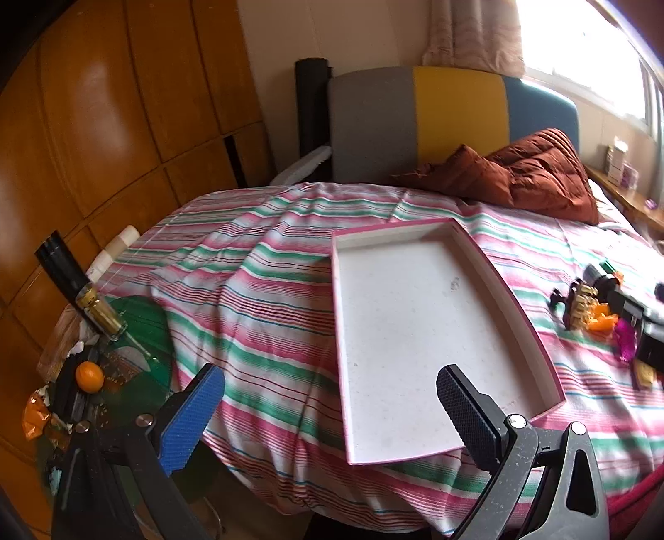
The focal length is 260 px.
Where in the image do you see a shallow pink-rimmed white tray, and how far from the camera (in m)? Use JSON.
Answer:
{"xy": [443, 332], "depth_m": 0.236}

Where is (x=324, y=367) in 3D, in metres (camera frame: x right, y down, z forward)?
(-0.005, 0.072, 0.231)

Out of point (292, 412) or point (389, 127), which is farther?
point (389, 127)

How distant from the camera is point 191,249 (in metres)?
0.468

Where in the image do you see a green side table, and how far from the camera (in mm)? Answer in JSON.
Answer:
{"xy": [137, 332], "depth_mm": 314}

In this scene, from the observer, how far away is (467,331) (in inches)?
9.08

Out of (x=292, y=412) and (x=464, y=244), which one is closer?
(x=292, y=412)

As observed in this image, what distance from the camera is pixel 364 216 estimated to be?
43.2 centimetres

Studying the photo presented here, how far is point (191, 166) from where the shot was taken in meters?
0.853

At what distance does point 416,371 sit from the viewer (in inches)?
8.37

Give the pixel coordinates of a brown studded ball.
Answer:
(579, 305)

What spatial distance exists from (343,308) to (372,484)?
7.23 inches

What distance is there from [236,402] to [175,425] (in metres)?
0.171

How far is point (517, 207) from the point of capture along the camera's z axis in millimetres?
386

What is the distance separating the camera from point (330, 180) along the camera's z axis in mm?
1072

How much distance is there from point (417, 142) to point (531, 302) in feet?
2.768

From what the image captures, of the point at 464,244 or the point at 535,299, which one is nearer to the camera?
the point at 535,299

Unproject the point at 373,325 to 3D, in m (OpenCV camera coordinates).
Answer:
(0.045, 0.036, 0.259)

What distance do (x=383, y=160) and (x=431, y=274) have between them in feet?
2.681

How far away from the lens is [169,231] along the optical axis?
590 mm
